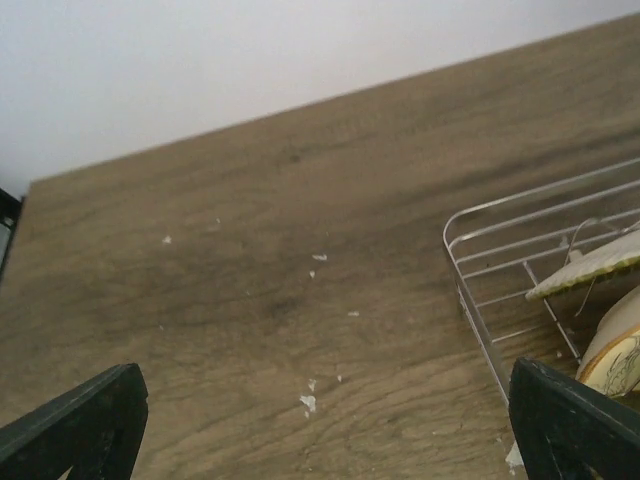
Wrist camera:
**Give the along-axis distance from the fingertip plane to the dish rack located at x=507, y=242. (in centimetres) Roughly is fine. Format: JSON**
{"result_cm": 27}

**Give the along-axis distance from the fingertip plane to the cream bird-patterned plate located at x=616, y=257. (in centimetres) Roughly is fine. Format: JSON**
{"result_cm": 11}

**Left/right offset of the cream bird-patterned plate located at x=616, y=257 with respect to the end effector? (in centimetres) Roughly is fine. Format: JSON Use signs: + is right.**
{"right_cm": 15}

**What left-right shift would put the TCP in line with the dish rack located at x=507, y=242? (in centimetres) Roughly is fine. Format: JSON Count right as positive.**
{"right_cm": 18}

